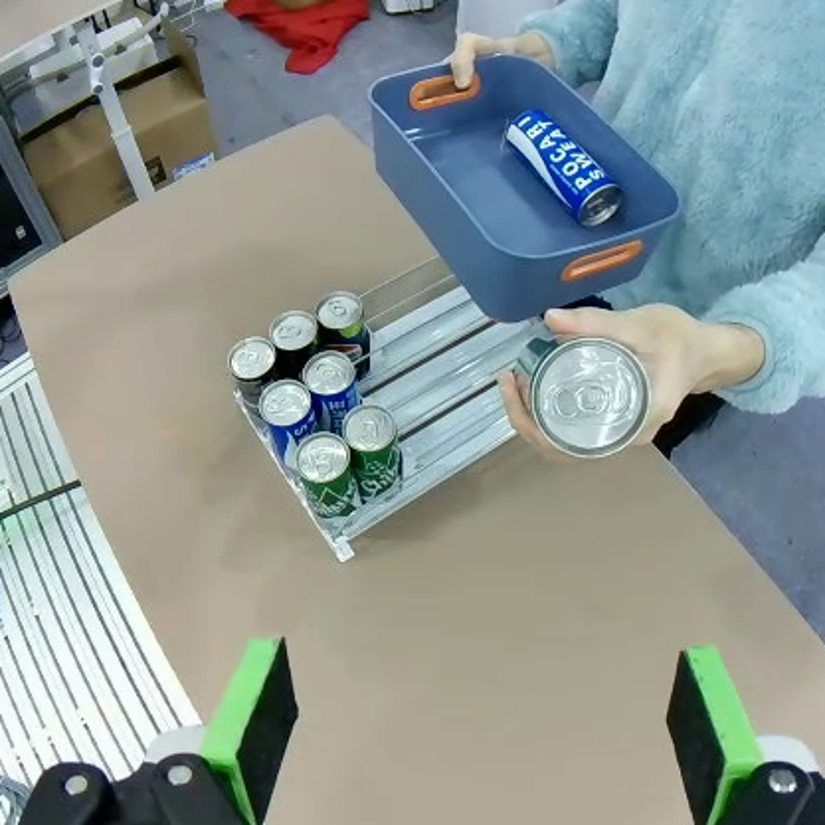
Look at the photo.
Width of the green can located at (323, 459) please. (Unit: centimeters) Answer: 5cm
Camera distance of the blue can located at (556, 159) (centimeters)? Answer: 64cm
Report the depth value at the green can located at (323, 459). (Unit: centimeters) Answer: 65cm
